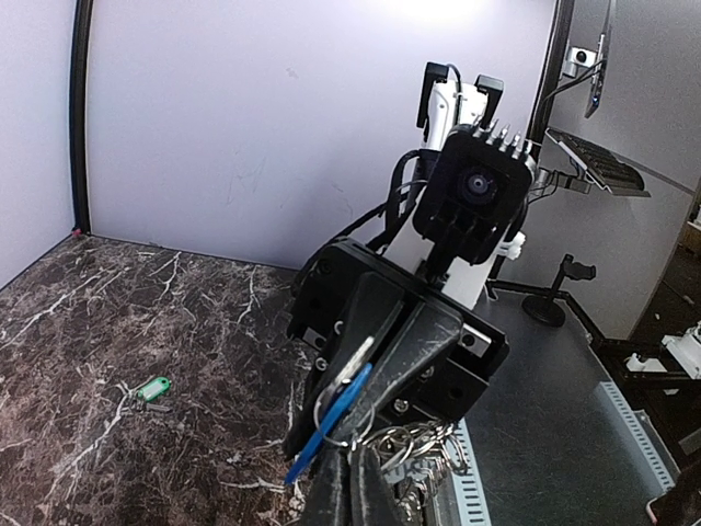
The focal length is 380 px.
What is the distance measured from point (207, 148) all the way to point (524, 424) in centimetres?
78.3

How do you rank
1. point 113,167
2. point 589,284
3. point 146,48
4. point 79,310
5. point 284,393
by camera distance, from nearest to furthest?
point 284,393 → point 79,310 → point 146,48 → point 113,167 → point 589,284

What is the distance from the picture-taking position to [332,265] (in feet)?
0.56

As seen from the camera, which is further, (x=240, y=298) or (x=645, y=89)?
(x=645, y=89)

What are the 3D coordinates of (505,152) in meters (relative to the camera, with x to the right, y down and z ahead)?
(0.057, -0.039, 0.118)

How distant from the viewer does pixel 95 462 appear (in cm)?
31.8

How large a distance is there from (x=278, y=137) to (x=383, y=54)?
269 millimetres

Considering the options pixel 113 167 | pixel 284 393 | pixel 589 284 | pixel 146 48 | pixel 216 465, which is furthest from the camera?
pixel 589 284

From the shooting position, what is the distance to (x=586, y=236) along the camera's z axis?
100.7 centimetres

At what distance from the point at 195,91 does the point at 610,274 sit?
135.0cm

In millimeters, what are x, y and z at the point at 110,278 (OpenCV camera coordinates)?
(-440, 27, 622)

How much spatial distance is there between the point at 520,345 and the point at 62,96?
3.640 ft

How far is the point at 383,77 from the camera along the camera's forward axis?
66.6 centimetres

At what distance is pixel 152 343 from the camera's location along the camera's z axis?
0.51 meters

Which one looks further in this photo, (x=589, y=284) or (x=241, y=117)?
(x=589, y=284)

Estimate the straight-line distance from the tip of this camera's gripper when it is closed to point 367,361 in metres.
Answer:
0.04

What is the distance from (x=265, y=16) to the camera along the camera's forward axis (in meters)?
0.61

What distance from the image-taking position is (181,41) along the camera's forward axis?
0.63 m

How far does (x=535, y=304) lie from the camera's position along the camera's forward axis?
0.80 m

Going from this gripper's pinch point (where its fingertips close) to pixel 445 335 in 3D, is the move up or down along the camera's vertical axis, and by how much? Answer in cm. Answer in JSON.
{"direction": "up", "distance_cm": 2.6}

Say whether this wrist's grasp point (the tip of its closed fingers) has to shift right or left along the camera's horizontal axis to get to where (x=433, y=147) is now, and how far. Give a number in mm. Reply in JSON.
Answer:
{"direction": "right", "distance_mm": 92}

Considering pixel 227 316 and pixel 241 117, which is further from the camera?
pixel 241 117

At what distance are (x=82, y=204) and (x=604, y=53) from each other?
3.838ft

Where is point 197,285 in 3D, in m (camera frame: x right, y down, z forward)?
(-0.268, 0.038, 0.667)

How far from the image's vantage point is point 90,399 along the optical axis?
390 millimetres

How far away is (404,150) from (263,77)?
1.055 feet

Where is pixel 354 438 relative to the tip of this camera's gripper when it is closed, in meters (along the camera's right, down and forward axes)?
(0.001, -0.005, 0.007)
